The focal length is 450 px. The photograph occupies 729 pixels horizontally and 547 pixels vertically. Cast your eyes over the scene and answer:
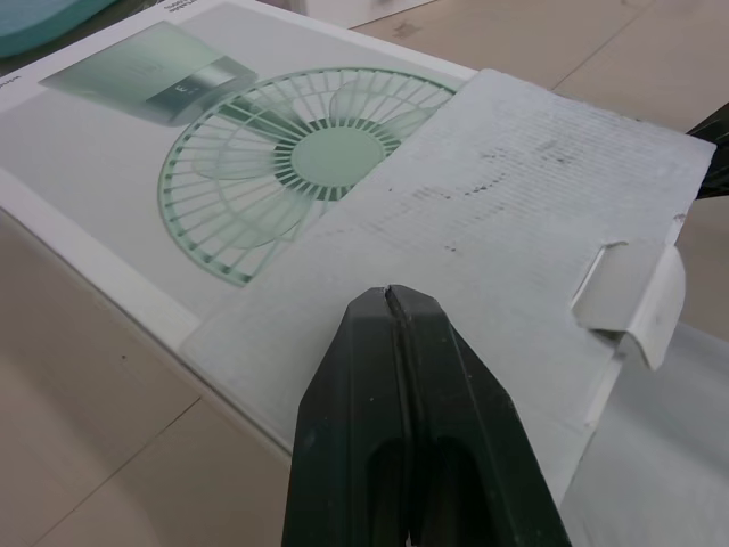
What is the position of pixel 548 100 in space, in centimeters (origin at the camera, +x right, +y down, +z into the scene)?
(6.1, -5.8, 14.7)

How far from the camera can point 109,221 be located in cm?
12.7

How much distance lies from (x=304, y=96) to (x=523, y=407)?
0.129 m

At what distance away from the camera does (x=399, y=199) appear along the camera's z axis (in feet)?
0.414

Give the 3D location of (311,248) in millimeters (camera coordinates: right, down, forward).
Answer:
(-14, -7, 117)

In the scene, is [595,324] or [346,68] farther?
[346,68]

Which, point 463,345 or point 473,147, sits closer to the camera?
point 463,345

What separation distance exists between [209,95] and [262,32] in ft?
0.165

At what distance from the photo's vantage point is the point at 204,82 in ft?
0.566

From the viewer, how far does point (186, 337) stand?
101 millimetres

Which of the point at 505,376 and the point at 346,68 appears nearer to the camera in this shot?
the point at 505,376

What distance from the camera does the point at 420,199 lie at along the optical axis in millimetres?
126

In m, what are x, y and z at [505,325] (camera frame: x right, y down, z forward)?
(0.032, 0.012, 0.101)

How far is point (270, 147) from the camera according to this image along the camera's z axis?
0.482 ft

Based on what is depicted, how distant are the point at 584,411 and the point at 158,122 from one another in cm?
15.9

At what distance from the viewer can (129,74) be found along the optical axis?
0.587 feet

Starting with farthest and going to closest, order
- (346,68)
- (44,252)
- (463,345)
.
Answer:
(346,68) → (44,252) → (463,345)

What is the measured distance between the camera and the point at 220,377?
0.303 ft

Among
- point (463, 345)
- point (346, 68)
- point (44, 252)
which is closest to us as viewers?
point (463, 345)

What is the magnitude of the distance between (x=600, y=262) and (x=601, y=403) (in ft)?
0.123

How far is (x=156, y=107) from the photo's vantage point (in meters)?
0.164

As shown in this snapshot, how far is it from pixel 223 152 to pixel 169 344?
0.073 meters

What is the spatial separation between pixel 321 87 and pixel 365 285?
0.308ft
